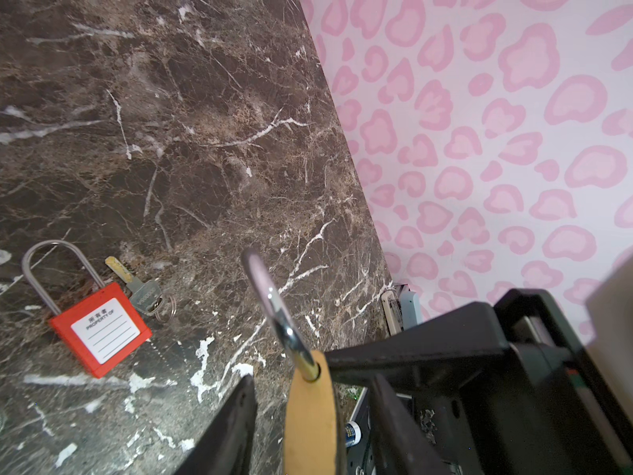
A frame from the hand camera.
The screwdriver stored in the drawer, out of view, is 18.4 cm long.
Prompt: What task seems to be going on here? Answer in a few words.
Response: Picking up or moving padlocks

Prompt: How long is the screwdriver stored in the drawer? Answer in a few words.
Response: 18.4 cm

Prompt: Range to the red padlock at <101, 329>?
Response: Approximately 17 centimeters

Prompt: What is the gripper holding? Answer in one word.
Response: Padlock

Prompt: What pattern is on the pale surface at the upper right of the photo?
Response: It has a pattern of pink heart-like shapes.

